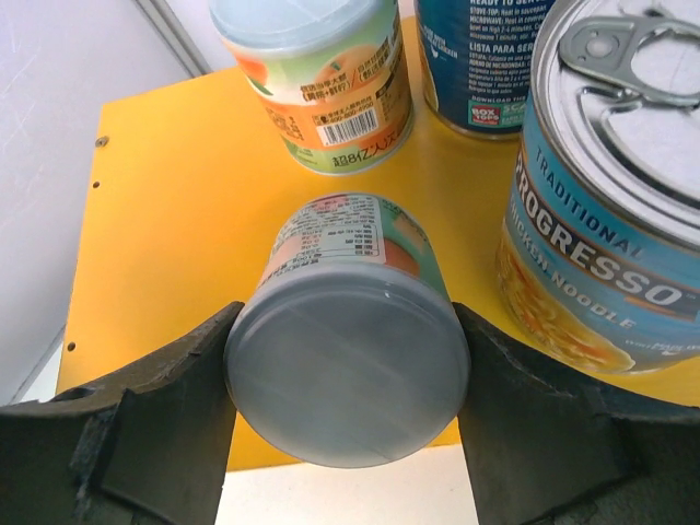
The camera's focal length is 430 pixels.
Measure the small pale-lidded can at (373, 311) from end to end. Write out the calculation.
Physical size ≈ 8.5 cm
Opposite edges: (301, 458), (417, 223)
Size in the image = √((417 − 301)² + (458 − 223)²) = 262 px
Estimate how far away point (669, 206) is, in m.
0.076
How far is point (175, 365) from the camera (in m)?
0.090
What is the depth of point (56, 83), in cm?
56.6
